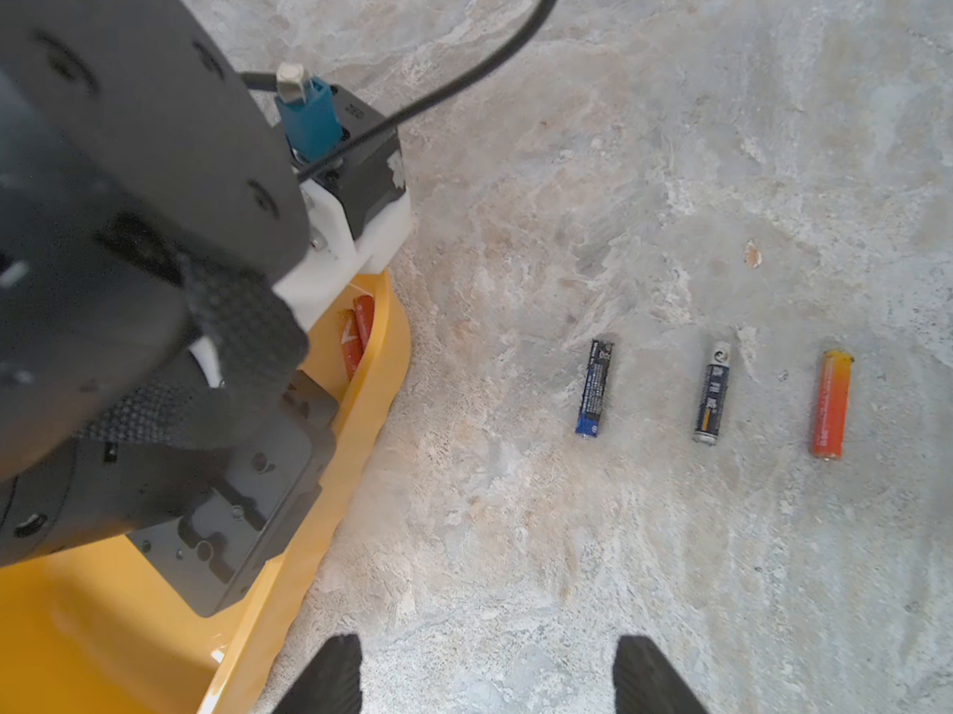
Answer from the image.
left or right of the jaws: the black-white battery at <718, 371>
right
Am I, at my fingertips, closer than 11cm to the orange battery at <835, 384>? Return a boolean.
False
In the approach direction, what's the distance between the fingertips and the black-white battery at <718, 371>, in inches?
5.5in in the pointing direction.
